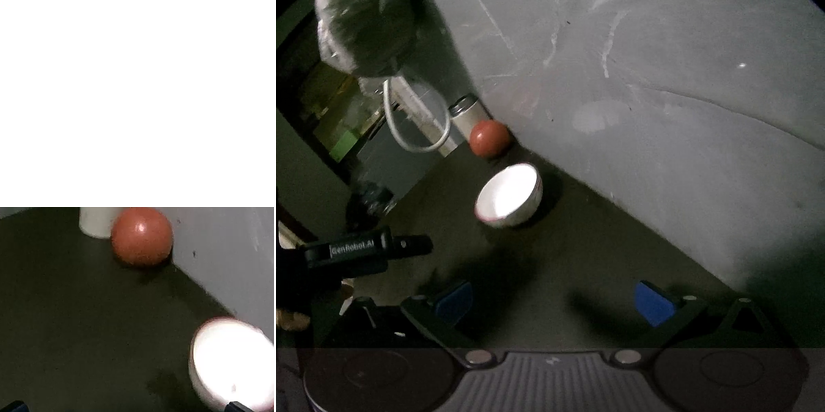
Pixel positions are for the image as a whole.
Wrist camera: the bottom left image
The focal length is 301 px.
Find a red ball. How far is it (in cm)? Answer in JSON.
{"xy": [141, 241], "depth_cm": 30.8}
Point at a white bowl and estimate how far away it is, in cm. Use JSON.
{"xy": [238, 365], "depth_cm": 25.0}
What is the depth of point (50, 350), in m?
0.260
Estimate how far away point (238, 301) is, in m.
0.308
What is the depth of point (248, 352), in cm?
25.1
